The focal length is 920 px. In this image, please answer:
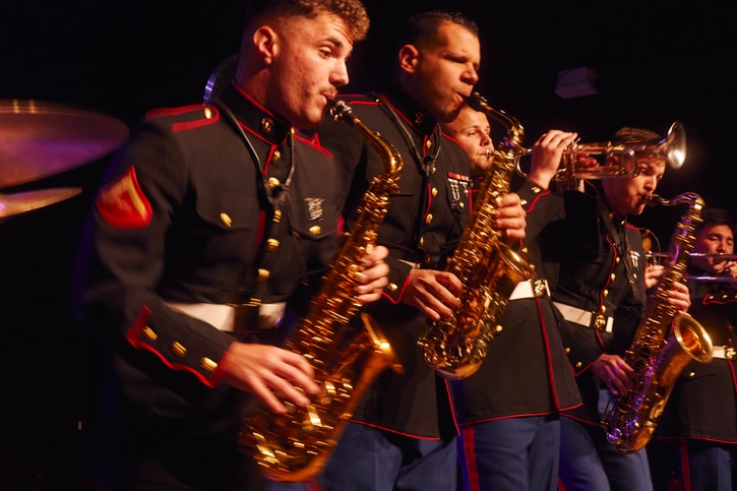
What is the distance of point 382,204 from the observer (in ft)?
9.44

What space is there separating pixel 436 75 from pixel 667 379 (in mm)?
2597

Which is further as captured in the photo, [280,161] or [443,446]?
[443,446]

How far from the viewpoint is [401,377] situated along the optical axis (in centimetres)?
291

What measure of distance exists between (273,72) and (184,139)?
422 mm

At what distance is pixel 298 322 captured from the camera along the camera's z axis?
2.63 meters

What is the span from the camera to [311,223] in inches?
96.9

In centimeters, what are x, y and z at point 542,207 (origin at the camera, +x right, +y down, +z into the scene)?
(73, -16, 384)

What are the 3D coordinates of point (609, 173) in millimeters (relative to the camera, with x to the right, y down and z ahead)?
(1182, -354, 4435)

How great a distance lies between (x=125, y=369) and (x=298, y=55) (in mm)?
977

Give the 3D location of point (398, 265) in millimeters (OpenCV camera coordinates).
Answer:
(101, 67, 3020)

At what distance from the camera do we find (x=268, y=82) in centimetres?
251

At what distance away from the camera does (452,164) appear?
3.51m

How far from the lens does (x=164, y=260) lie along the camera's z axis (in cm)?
216

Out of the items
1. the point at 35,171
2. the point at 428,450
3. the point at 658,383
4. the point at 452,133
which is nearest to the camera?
the point at 35,171

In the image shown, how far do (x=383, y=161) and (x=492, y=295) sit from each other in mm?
819

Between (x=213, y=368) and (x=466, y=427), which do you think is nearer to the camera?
(x=213, y=368)

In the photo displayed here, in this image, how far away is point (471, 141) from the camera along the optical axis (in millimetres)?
4177

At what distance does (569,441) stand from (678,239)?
185 cm

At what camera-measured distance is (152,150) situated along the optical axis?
214cm

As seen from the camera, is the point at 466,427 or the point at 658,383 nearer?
the point at 466,427

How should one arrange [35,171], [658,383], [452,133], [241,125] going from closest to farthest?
[35,171] → [241,125] → [452,133] → [658,383]

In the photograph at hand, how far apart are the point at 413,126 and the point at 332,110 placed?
56cm
